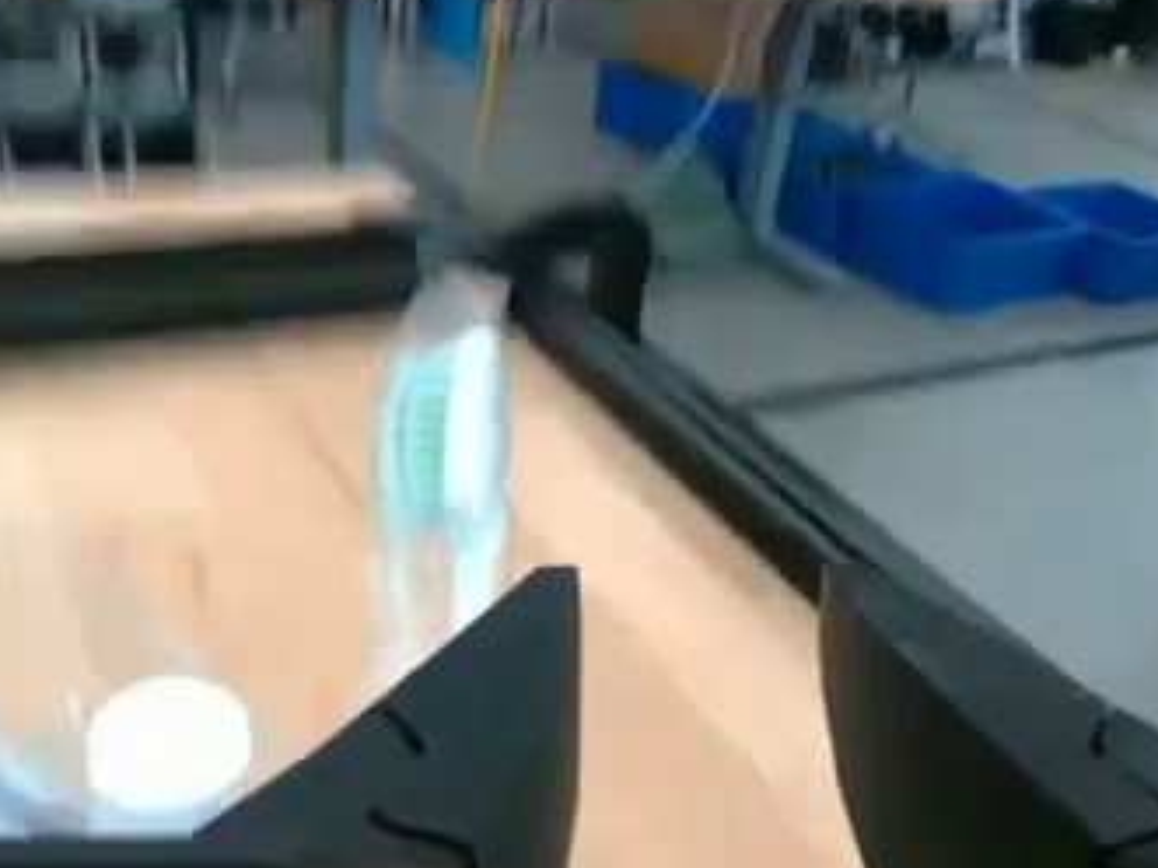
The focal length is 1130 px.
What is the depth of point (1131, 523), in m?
2.128
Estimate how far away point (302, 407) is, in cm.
42.9
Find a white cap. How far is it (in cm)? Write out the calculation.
Location: (169, 726)
Edge pixels: (89, 756), (250, 756)
Size in pixels = 250 - 89 = 161 px
True size ≈ 3.8 cm
Depth = focal length × true size / size in pixels = 1130 × 3.8 / 161 = 26.7 cm
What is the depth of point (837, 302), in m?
2.875
